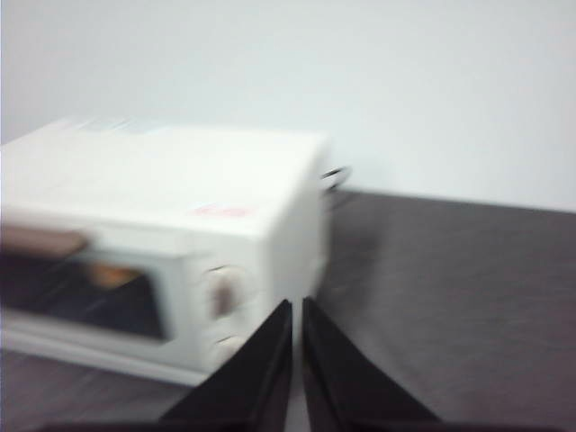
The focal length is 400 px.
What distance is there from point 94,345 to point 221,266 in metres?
0.217

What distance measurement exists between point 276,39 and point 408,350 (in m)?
0.509

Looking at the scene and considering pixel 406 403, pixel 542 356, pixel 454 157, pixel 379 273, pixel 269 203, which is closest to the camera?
pixel 406 403

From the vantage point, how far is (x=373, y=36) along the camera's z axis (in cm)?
62.0

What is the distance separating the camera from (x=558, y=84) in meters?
0.585

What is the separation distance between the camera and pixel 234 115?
2.461ft

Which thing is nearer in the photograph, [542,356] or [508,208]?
[542,356]

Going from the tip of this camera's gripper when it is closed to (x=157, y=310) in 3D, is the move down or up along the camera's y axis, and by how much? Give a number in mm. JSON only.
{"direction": "down", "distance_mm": 55}

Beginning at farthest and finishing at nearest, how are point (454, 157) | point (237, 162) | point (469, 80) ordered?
point (454, 157) > point (469, 80) > point (237, 162)

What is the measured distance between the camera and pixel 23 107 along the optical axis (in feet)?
2.873

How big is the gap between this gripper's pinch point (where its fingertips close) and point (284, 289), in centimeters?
23.4

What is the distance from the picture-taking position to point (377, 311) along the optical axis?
49.4cm

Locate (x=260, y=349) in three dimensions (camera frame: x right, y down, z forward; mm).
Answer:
(-8, 30, 89)

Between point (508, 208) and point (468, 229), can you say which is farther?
point (508, 208)

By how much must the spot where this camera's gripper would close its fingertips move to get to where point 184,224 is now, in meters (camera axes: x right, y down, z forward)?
(-0.082, -0.022, 0.174)

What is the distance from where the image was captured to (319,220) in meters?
0.461

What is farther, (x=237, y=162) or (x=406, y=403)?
(x=237, y=162)

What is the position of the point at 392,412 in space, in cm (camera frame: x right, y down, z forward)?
(1.6, 3.3, 6.8)

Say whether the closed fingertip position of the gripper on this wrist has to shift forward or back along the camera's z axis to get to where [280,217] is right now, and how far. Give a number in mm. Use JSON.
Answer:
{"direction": "forward", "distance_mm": 187}

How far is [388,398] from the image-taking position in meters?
0.072

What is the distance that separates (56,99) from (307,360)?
36.59 inches

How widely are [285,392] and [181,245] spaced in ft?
0.716

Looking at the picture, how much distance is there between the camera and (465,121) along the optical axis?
2.114 feet

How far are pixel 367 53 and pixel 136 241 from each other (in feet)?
1.575

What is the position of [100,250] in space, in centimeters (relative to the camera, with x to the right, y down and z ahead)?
(-16.1, 3.0, 33.7)

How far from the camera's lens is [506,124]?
630 mm

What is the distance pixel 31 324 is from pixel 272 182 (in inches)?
12.37
